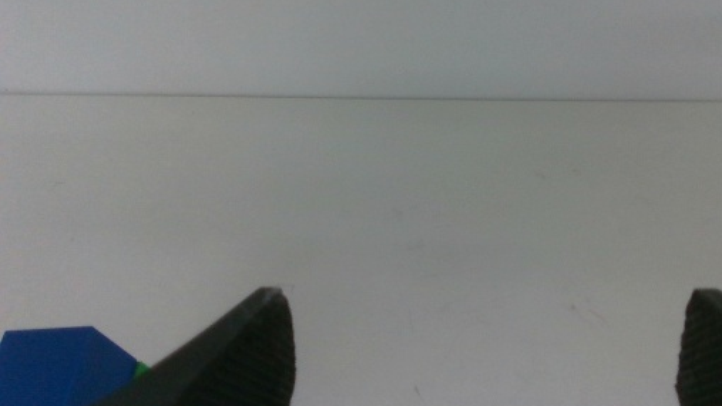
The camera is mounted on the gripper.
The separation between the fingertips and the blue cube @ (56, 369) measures 13 inches.
